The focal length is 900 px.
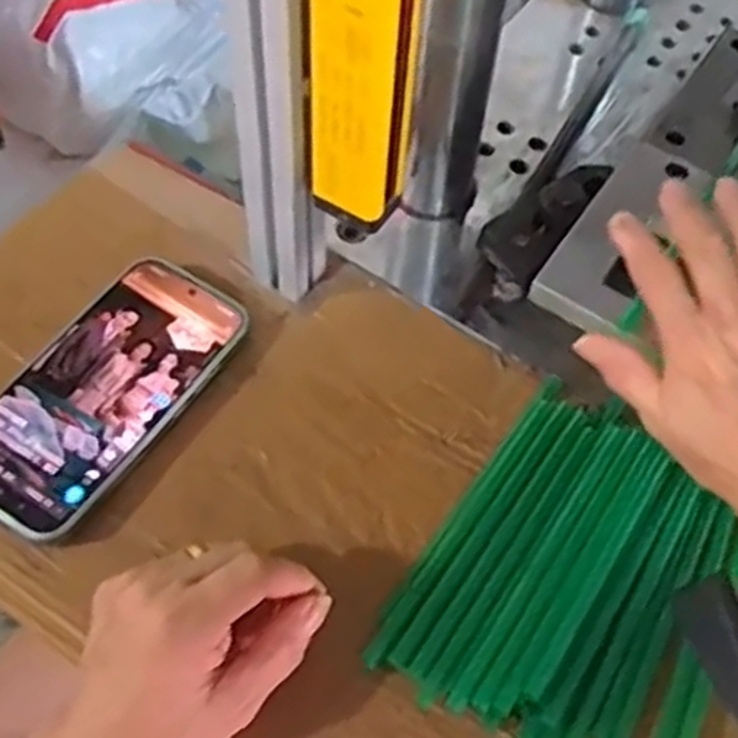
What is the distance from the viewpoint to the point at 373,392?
48.5 cm

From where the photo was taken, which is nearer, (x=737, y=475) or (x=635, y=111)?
(x=737, y=475)

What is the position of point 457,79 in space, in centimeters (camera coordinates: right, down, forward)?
(4.7, -15.4, 48.1)

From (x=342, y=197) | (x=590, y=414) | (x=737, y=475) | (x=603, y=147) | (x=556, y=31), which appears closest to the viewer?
(x=737, y=475)

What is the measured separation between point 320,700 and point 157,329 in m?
0.209

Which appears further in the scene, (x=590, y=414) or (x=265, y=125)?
(x=590, y=414)

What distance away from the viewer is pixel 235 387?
48.4 cm

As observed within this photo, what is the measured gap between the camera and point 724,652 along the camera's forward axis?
0.370 meters

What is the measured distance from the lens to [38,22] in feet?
3.144

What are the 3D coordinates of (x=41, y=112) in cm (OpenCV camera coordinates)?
(-33.1, -25.9, 93.6)

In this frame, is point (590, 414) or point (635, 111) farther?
point (635, 111)

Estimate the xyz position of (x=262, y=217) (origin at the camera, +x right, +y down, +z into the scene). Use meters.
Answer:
(-0.055, -0.079, 0.475)

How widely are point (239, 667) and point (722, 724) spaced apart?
219 mm

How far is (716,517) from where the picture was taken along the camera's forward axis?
45.4 centimetres

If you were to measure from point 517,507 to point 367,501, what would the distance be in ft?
0.245

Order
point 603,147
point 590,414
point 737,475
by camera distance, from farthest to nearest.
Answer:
point 603,147
point 590,414
point 737,475

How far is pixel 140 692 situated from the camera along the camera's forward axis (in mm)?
364

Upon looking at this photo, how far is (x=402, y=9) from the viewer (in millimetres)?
340

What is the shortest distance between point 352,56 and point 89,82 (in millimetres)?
686

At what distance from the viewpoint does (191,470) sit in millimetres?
456

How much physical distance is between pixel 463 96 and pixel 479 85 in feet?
0.034

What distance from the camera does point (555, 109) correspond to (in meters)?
0.626

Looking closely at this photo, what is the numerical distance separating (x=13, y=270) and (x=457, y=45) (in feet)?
0.882
